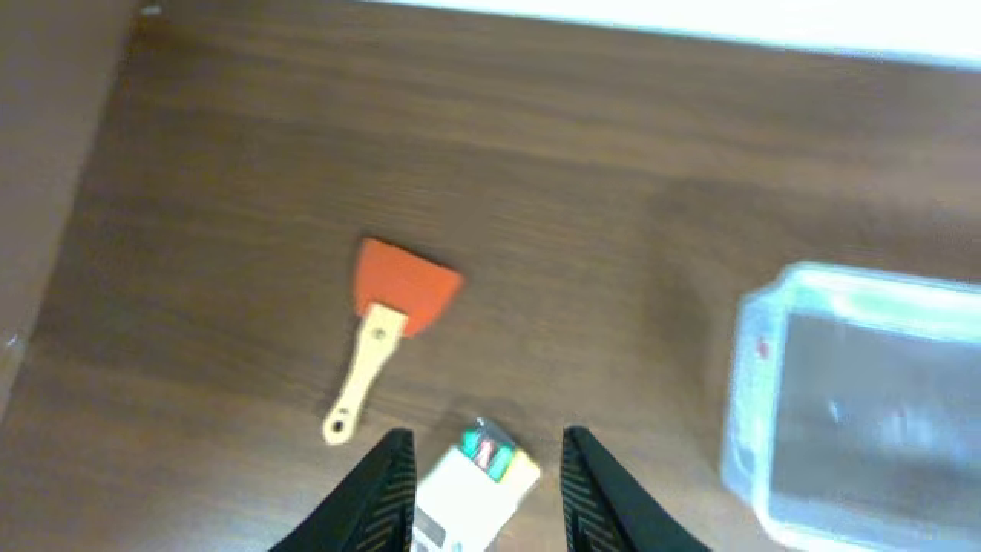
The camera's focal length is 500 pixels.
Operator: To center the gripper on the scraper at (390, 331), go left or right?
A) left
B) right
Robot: A)
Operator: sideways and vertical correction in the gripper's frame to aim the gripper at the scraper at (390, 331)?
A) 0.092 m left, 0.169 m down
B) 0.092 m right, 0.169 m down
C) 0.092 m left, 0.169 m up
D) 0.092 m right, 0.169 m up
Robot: A)
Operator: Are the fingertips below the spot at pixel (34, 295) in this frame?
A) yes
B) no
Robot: A)
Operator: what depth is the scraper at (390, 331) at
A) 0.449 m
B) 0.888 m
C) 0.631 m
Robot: A)
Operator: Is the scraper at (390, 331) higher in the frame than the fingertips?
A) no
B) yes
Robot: B)
